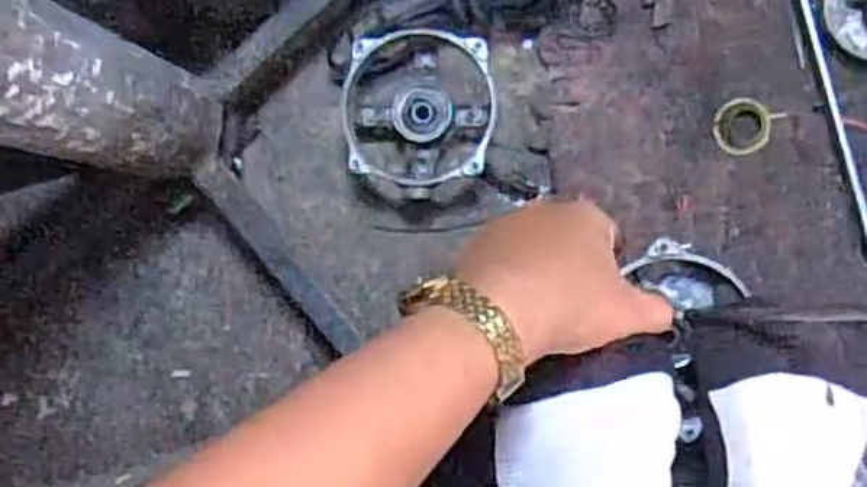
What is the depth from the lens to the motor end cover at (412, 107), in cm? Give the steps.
Edge pixels: (418, 27), (418, 199)
True span across the view ~ 9.4 cm
Span in the image = 199 - 27 = 172 px
Focal length ~ 890 px
Depth = focal length * true span / span in the image = 890 * 9.4 / 172 = 48.6 cm
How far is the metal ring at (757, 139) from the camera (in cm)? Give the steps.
Edge pixels: (714, 115), (787, 115)
True span across the view ~ 3.9 cm
Span in the image = 787 - 714 = 73 px
Depth = focal length * true span / span in the image = 890 * 3.9 / 73 = 47.5 cm
